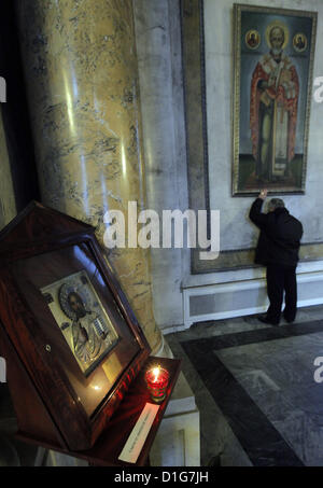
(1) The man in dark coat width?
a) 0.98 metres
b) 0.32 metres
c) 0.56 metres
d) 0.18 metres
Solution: c)
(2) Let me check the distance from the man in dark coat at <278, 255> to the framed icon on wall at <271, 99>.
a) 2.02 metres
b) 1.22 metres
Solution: a)
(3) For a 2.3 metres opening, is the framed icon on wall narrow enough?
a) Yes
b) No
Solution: a)
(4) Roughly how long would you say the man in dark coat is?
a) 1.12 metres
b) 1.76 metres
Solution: b)
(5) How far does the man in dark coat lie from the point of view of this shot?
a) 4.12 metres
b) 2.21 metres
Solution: a)
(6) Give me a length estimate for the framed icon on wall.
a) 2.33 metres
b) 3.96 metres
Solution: a)
